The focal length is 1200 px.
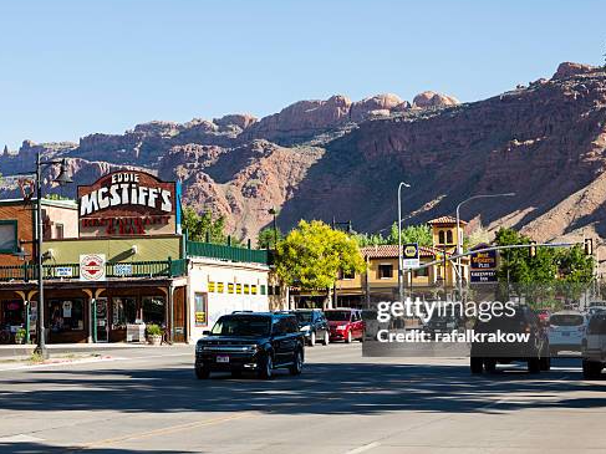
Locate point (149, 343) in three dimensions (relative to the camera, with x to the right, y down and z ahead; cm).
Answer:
(-843, 644, 6596)

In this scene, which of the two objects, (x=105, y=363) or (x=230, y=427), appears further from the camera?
(x=105, y=363)

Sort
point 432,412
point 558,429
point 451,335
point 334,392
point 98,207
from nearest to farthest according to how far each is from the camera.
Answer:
point 558,429, point 432,412, point 334,392, point 451,335, point 98,207

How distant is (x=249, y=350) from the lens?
3195 centimetres

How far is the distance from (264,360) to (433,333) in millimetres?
31456

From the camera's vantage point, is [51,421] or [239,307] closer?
[51,421]

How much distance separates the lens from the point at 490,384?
1189 inches

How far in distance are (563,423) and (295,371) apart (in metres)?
15.7

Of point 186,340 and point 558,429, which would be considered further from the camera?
point 186,340

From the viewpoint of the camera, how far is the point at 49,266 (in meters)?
69.8

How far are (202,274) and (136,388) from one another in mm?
42304

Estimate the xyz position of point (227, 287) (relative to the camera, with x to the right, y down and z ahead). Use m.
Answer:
(-4.81, 3.87, 76.00)

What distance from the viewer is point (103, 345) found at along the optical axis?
216 ft

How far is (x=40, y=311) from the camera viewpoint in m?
46.3

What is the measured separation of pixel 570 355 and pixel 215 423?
31.9 m

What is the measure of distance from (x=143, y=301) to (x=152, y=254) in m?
3.11

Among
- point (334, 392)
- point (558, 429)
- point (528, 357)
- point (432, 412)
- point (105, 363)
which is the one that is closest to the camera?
point (558, 429)

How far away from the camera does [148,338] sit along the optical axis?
6583cm

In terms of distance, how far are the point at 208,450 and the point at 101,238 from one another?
184 feet

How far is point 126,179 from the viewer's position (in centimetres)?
7431

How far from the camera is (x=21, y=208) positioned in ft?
237

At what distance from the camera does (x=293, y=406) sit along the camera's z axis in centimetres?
2340

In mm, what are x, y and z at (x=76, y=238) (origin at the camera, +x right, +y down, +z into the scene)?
(-13578, 671, 71831)
